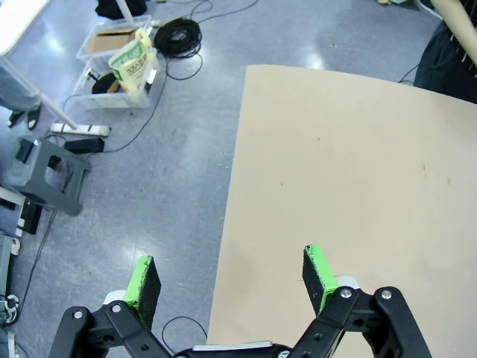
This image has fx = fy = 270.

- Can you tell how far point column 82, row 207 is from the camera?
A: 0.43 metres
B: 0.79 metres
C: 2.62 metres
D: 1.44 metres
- D
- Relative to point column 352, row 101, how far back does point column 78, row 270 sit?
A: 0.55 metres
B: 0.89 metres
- B
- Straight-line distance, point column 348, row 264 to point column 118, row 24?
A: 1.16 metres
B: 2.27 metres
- B
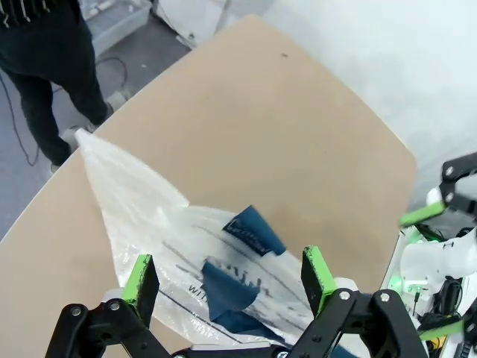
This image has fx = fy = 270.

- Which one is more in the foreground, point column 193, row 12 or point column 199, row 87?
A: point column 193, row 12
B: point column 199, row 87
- B
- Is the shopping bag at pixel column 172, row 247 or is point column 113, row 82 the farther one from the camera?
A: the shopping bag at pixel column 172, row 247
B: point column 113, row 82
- B
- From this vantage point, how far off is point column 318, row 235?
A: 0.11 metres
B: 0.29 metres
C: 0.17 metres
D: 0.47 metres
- D
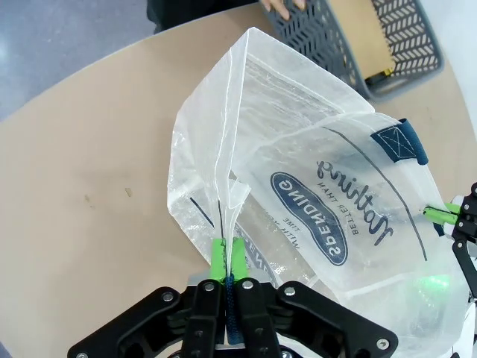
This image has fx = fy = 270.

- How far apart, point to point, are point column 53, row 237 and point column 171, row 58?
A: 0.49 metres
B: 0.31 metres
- B
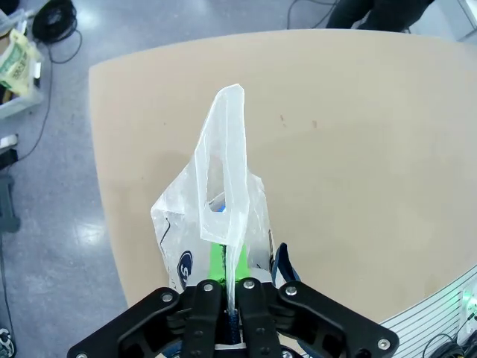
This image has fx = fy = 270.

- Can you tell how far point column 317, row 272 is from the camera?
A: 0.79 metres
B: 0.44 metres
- B
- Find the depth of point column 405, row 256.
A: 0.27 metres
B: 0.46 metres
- B
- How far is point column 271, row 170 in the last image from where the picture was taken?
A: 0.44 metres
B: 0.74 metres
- A
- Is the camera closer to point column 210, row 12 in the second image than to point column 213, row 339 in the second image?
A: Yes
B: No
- B
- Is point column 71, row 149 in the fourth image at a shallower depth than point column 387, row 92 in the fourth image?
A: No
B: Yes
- A
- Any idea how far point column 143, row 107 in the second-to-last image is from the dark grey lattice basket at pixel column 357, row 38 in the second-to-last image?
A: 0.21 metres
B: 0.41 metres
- B
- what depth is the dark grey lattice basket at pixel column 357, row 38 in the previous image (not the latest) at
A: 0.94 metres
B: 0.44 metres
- B
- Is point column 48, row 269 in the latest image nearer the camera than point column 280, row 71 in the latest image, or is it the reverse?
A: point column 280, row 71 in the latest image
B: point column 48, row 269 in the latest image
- A
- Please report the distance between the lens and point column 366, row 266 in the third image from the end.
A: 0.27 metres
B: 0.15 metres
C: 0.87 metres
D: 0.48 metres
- D
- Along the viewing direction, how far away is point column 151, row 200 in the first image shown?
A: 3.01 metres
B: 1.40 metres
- B
